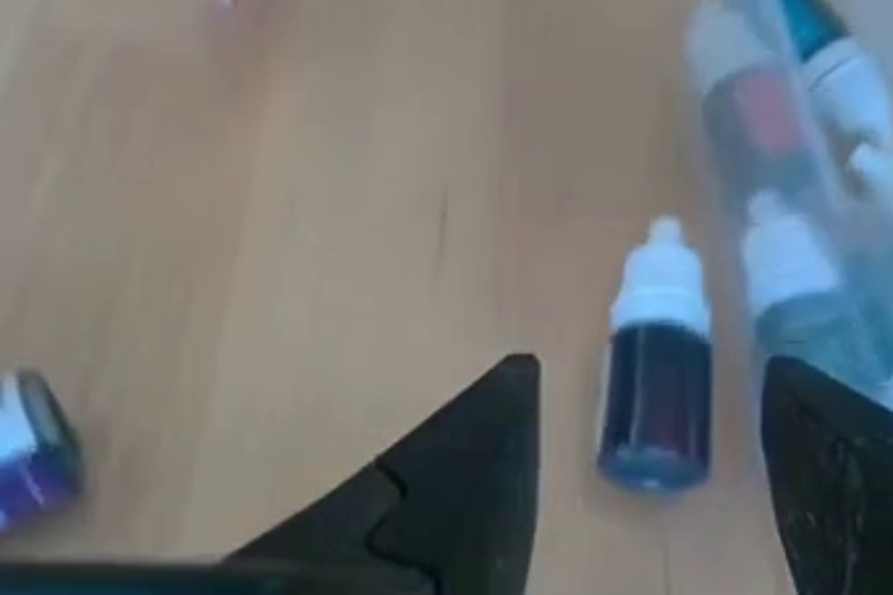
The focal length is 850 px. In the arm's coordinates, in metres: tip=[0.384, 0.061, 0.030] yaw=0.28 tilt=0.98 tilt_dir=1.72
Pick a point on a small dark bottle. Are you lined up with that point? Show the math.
Small dark bottle: at (653, 360)
Where the gripper would land if lowered straight down: (597, 512)
Gap right in the picture ≈ 0.007 m
Gap up in the picture ≈ 0.021 m
Picture right, in the arm's axes = (cos(yaw), sin(yaw)) = (cos(0.28), sin(0.28)) = (0.961, 0.276)
Picture up, in the arm's axes = (-sin(yaw), cos(yaw)) = (-0.276, 0.961)
Move = gap right × picture right + gap up × picture up = 0.007 × (0.961, 0.276) + 0.021 × (-0.276, 0.961) = (0.001, 0.022) m
Goal = tip + move = (0.384, 0.061) + (0.001, 0.022) = (0.385, 0.083) m
Distance to move = √(0.001² + 0.022²) = 0.022 m
Lined up (within 0.02 m)? 0.022 ≥ 0.02, so no
